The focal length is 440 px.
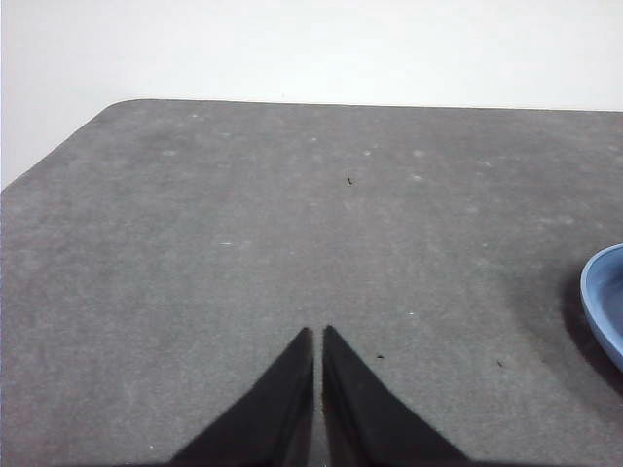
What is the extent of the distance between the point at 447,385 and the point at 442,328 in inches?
1.83

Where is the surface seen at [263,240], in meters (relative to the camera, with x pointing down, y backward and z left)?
(0.006, -0.374, 0.047)

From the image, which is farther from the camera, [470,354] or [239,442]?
[470,354]

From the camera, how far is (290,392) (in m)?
0.09

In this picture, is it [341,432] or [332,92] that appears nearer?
[341,432]

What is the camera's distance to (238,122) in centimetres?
62.3

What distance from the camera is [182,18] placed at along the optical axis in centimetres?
63.0

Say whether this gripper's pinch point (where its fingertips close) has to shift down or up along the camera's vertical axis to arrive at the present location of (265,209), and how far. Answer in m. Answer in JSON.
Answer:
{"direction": "up", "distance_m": 0.053}

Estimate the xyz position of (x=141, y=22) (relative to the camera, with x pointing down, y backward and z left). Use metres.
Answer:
(-0.301, -0.632, 0.252)

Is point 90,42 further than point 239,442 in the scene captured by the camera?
Yes

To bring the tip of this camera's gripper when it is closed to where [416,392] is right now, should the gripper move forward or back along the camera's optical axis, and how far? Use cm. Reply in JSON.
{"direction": "forward", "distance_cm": 12.8}

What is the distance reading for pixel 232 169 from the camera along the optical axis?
1.597ft

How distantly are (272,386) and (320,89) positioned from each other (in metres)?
0.65

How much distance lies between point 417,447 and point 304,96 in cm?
67.1

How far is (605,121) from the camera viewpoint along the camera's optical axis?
0.69 m

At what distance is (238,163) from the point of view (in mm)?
503

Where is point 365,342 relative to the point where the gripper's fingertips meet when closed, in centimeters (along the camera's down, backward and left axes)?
(4.0, -15.7, -2.9)

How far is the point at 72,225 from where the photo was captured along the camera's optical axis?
1.252 ft

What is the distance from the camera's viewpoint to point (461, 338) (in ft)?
0.94

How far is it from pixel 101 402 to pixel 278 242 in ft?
0.58

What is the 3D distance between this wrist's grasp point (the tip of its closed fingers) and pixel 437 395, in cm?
15.5

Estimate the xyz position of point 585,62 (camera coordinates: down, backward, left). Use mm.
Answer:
(-262, -677, -407)

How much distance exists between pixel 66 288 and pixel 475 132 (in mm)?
533

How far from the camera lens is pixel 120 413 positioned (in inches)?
9.16

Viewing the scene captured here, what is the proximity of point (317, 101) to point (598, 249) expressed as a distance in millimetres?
456

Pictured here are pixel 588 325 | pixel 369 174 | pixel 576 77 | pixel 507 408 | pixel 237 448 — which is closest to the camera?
pixel 237 448

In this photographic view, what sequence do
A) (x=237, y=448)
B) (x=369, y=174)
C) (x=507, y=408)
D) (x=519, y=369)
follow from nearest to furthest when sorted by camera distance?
(x=237, y=448) → (x=507, y=408) → (x=519, y=369) → (x=369, y=174)
